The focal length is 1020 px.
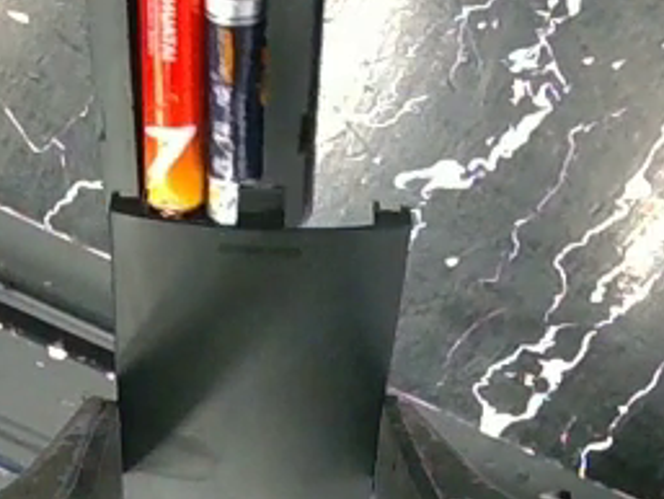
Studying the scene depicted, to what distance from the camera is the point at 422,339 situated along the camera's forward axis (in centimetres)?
34.1

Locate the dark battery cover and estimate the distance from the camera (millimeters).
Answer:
(241, 347), 136 millimeters

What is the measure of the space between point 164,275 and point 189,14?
0.147 ft

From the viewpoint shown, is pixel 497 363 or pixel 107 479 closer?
pixel 107 479

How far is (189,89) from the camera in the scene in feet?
0.520

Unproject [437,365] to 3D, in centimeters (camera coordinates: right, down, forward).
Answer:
(3.5, 4.0, 34.5)

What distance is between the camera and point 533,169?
30.9 cm

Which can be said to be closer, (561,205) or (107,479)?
(107,479)

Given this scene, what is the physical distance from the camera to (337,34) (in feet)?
0.961

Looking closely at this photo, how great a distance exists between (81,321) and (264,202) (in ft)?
0.788

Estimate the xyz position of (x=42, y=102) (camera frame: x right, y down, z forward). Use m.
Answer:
(-0.089, -0.045, 0.309)

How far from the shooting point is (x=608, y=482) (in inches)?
14.31

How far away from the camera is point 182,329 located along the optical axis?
134 millimetres

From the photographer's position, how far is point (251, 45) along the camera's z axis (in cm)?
15.5

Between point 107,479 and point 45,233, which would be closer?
point 107,479

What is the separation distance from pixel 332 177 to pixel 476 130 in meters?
0.046

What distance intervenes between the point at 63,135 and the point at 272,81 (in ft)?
0.567

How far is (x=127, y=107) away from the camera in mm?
160
